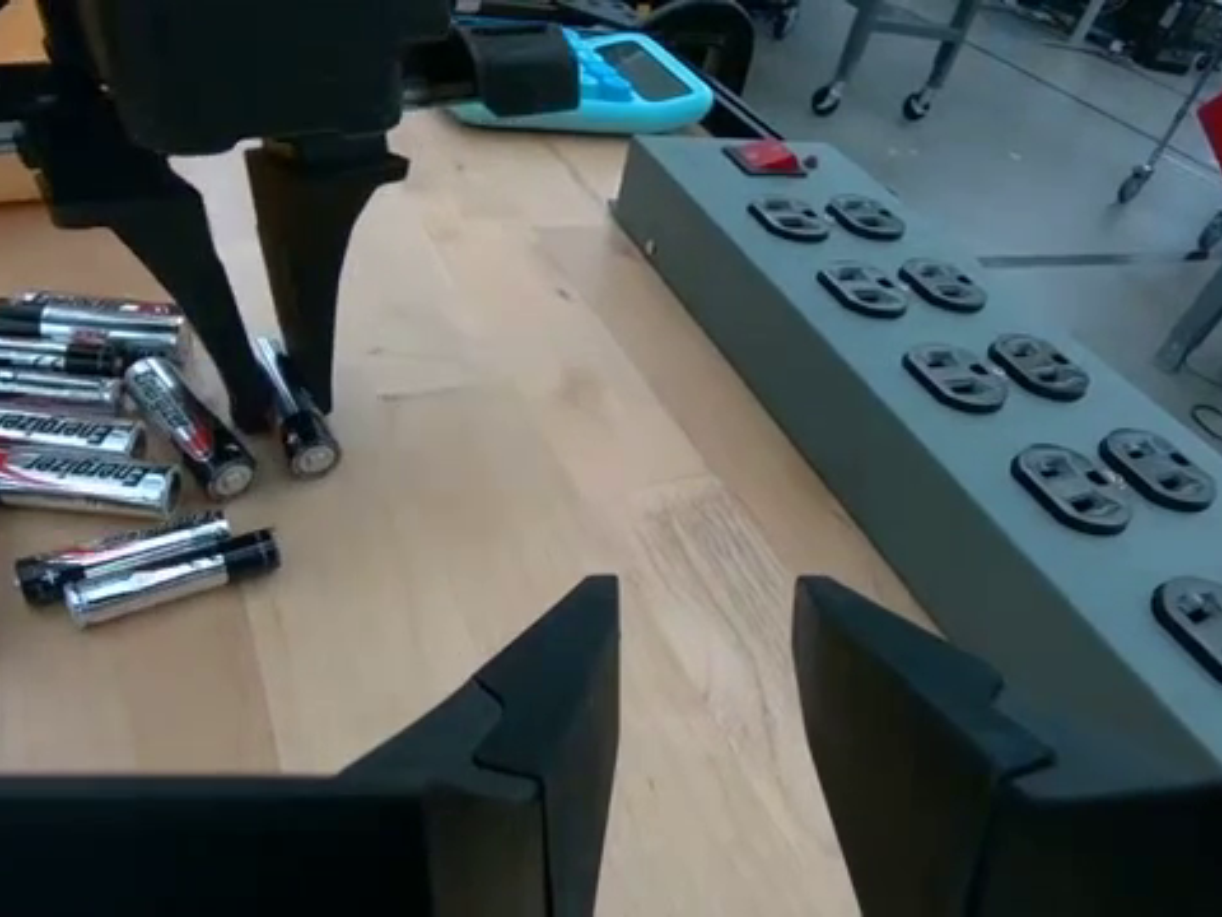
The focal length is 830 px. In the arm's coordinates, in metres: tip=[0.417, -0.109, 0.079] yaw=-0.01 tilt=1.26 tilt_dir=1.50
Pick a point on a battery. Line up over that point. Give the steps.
Battery: at (220, 459)
Spot straight below the gripper: (601, 886)
Offset right in the picture ≈ -0.102 m
Offset up in the picture ≈ 0.089 m
Picture right, in the arm's axes = (cos(yaw), sin(yaw)) = (cos(-0.01), sin(-0.01)) = (1.000, -0.010)
Picture up, in the arm's axes = (-sin(yaw), cos(yaw)) = (0.010, 1.000)
Move = offset right × picture right + offset up × picture up = -0.102 × (1.000, -0.010) + 0.089 × (0.010, 1.000) = (-0.101, 0.090) m
Goal = tip + move = (0.417, -0.109) + (-0.101, 0.090) = (0.316, -0.019) m
Length of the move = √((-0.101)² + 0.090²) = 0.135 m
Already lined up (within 0.02 m)? 0.135 ≥ 0.02, so no
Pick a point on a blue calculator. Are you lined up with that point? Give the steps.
Blue calculator: at (642, 92)
Spot straight below the gripper: (601, 886)
Offset right in the picture ≈ 0.006 m
Offset up in the picture ≈ 0.406 m
Picture right, in the arm's axes = (cos(yaw), sin(yaw)) = (cos(-0.01), sin(-0.01)) = (1.000, -0.010)
Picture up, in the arm's axes = (-sin(yaw), cos(yaw)) = (0.010, 1.000)
Move = offset right × picture right + offset up × picture up = 0.006 × (1.000, -0.010) + 0.406 × (0.010, 1.000) = (0.010, 0.406) m
Goal = tip + move = (0.417, -0.109) + (0.010, 0.406) = (0.427, 0.297) m
Length of the move = √(0.010² + 0.406²) = 0.406 m
Lined up (within 0.02 m)? 0.406 ≥ 0.02, so no
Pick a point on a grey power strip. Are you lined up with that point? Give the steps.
Grey power strip: at (1146, 648)
Spot straight below the gripper: (601, 886)
Offset right in the picture ≈ 0.119 m
Offset up in the picture ≈ 0.046 m
Picture right, in the arm's axes = (cos(yaw), sin(yaw)) = (cos(-0.01), sin(-0.01)) = (1.000, -0.010)
Picture up, in the arm's axes = (-sin(yaw), cos(yaw)) = (0.010, 1.000)
Move = offset right × picture right + offset up × picture up = 0.119 × (1.000, -0.010) + 0.046 × (0.010, 1.000) = (0.119, 0.045) m
Goal = tip + move = (0.417, -0.109) + (0.119, 0.045) = (0.536, -0.064) m
Length of the move = √(0.119² + 0.045²) = 0.127 m
Lined up (within 0.02 m)? 0.127 ≥ 0.02, so no
